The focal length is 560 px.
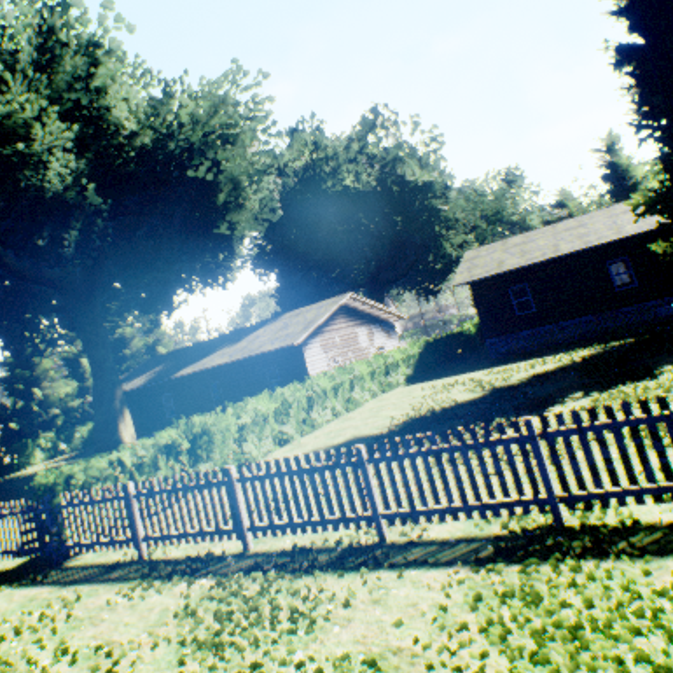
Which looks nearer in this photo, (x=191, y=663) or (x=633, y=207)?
(x=191, y=663)

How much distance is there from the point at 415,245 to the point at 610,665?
4660 centimetres

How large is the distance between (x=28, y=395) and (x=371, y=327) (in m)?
29.1

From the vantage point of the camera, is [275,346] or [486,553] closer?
[486,553]

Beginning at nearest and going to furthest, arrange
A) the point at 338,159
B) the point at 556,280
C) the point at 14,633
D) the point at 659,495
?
the point at 659,495 → the point at 14,633 → the point at 556,280 → the point at 338,159

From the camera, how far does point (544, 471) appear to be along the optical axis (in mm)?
7741

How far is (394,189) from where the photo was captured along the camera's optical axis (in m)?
44.8

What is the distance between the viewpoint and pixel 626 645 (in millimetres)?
5146

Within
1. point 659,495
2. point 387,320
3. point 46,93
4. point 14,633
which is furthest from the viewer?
point 387,320

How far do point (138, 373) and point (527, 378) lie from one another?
3050 centimetres

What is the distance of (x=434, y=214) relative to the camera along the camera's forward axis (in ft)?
152

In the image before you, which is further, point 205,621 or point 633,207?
point 633,207

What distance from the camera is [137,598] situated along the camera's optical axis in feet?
29.4

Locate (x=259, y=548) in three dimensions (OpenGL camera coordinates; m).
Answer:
(-1.34, -3.47, -9.92)

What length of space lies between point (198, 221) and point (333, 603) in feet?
84.5

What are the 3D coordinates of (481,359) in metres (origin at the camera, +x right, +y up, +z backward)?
(8.45, -1.10, -34.34)

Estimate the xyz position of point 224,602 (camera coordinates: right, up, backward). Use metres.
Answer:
(-1.53, -3.47, -7.94)

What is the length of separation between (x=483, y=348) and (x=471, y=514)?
35346 mm

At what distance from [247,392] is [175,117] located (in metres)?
16.4

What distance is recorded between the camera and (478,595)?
642 cm

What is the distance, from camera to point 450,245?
49209mm

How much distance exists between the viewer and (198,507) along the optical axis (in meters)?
10.4

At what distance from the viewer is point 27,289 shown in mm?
32990
